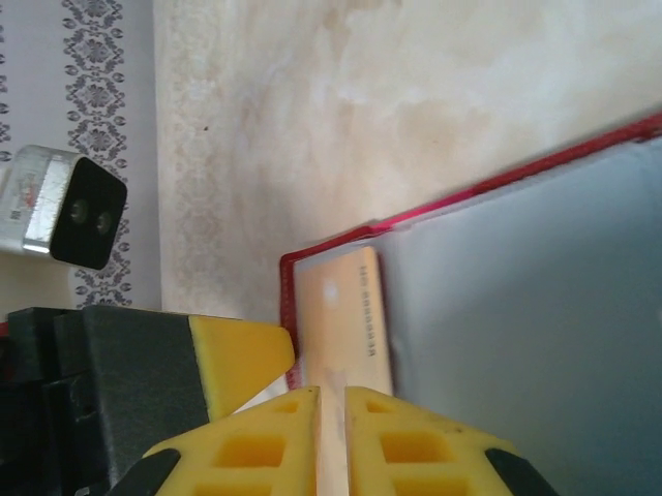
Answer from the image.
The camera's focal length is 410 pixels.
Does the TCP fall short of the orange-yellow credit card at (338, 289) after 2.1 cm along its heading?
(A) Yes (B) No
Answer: A
